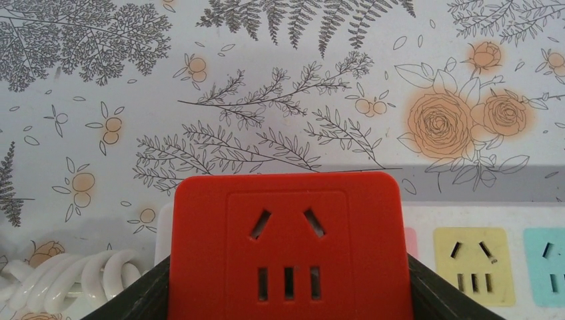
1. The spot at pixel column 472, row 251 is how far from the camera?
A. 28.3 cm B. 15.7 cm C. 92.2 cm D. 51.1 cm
B.
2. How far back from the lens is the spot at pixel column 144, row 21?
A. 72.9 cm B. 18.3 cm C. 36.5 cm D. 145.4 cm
B.
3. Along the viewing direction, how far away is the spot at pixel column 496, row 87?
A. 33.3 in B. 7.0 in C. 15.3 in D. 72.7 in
B.
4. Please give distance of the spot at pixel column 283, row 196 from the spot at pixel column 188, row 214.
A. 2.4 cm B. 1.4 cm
A.
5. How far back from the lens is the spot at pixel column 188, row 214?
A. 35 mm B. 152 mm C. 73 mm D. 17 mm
C.
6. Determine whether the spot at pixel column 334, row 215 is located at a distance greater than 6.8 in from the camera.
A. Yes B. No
B.
